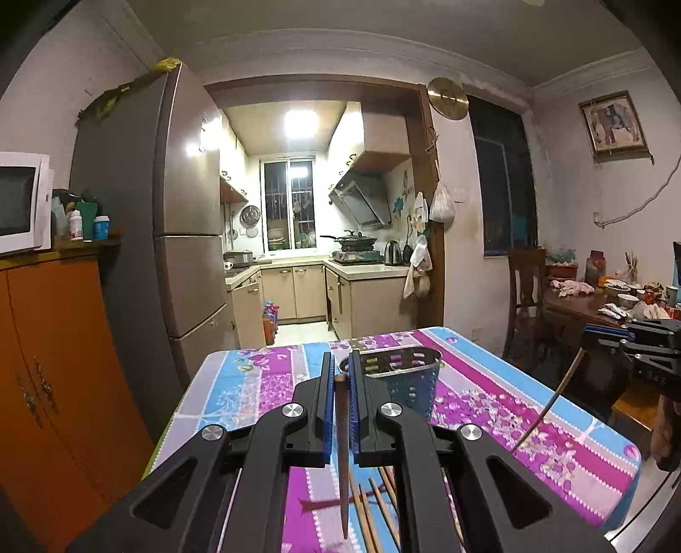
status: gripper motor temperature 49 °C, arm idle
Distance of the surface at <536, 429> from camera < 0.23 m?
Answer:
No
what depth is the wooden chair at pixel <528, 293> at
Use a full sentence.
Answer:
In this image, the depth of the wooden chair at pixel <528, 293> is roughly 1.71 m.
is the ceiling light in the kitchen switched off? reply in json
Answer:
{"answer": "no"}
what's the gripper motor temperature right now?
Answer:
49 °c
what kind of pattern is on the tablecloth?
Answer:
it has colourful stripes with flowers printed on them.
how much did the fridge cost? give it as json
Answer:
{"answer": "can't tell from the photo"}
